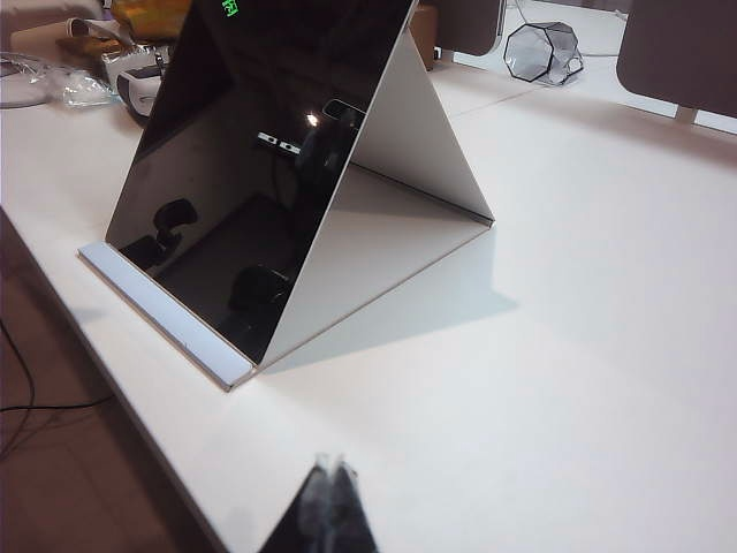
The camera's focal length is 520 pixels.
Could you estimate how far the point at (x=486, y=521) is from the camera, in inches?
around 9.0 in
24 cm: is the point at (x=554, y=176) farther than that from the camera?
yes
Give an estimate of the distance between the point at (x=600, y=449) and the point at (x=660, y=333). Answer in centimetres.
around 11.1 cm
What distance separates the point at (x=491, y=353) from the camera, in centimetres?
around 31.3 cm
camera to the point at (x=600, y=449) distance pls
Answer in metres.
around 0.258 m
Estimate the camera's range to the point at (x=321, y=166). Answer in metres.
around 0.312 m
